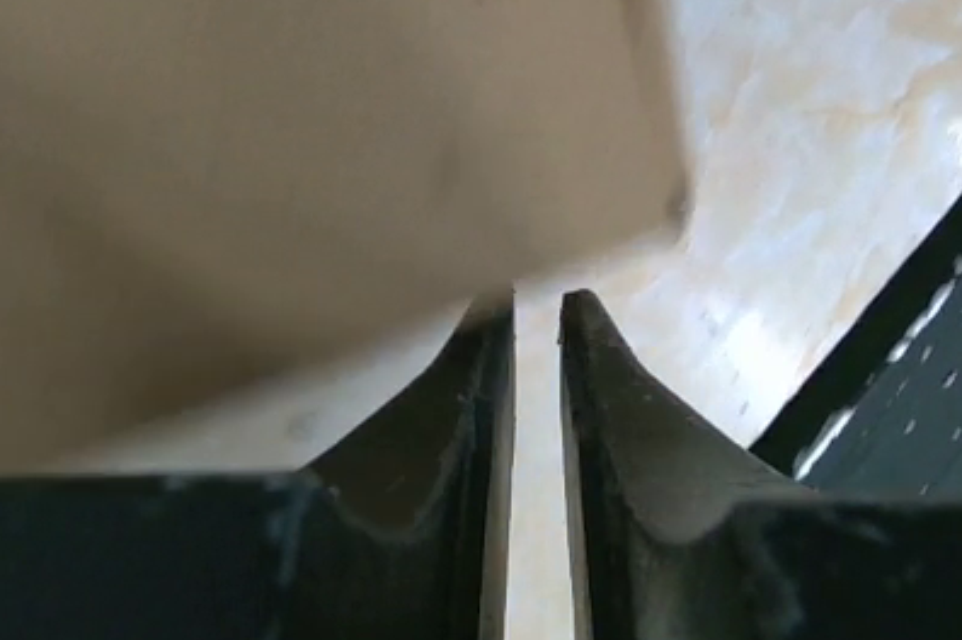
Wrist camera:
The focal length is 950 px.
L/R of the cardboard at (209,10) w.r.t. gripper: left
